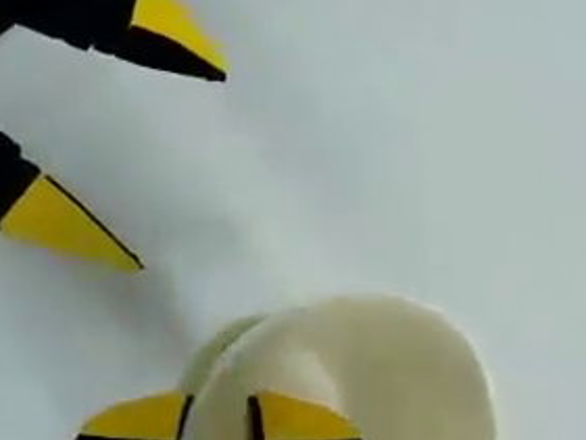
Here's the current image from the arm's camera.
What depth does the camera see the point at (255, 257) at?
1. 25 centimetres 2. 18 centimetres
1.

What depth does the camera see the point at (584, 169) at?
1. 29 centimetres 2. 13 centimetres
1.

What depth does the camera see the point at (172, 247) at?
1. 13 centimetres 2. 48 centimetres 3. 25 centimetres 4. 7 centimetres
3.

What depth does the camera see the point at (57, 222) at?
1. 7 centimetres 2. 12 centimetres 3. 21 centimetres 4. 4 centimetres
2.

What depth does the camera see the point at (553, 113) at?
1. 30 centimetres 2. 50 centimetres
1.

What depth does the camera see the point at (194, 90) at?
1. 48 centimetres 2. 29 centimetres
2.

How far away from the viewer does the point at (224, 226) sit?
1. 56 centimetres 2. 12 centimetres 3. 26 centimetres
3.

